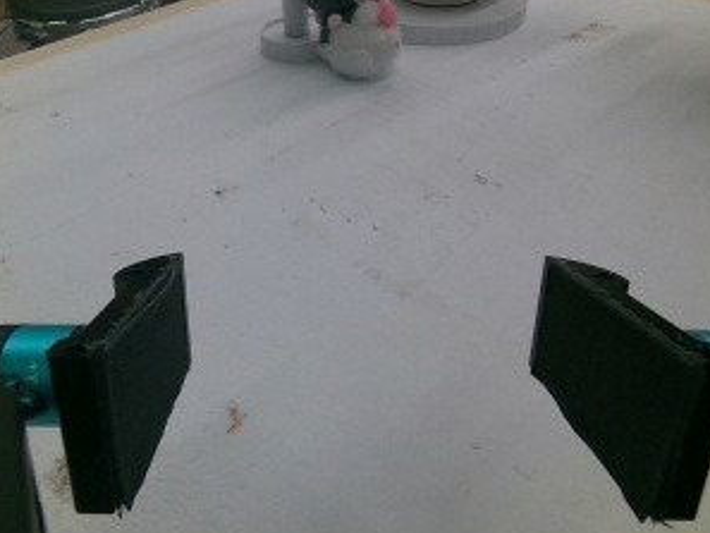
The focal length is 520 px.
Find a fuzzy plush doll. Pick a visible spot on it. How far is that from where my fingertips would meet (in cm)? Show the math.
Where the fingertips would meet: at (355, 297), depth ≈ 11.4 cm
Fuzzy plush doll: at (355, 10), depth ≈ 34.4 cm
Forward = object depth - fingertip depth = 34.4 - 11.4 = 23.0 cm
Right of the fingertips ≈ 2.0 cm
Down from the fingertips ≈ -17.6 cm
Straight-line distance = sqrt(forward^2 + right^2 + down^2) = sqrt(23.0^2 + 2.0^2 + (-17.6)^2) = 29.0 cm
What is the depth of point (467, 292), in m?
0.23
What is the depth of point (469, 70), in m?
0.38
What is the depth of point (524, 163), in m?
0.30
